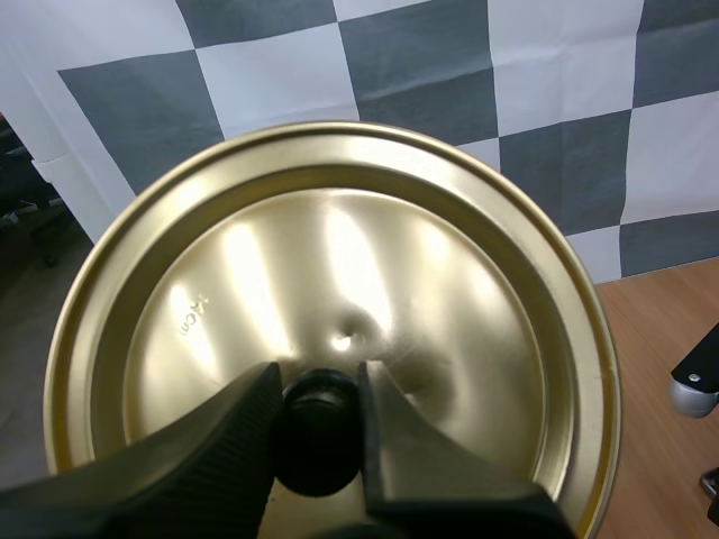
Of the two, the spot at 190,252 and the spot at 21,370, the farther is the spot at 21,370.
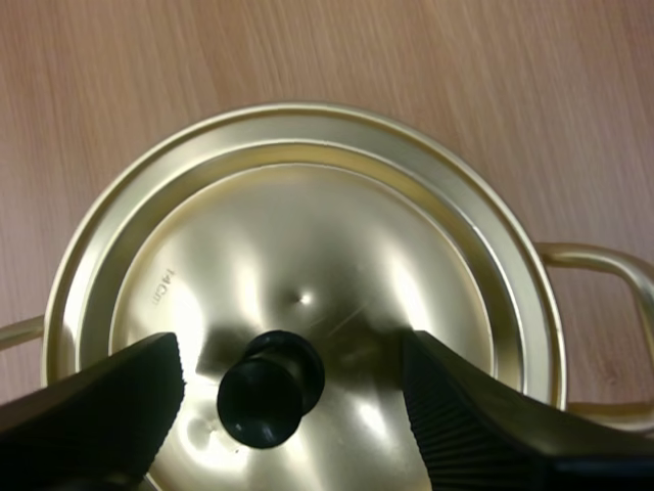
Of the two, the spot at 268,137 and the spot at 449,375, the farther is the spot at 268,137.
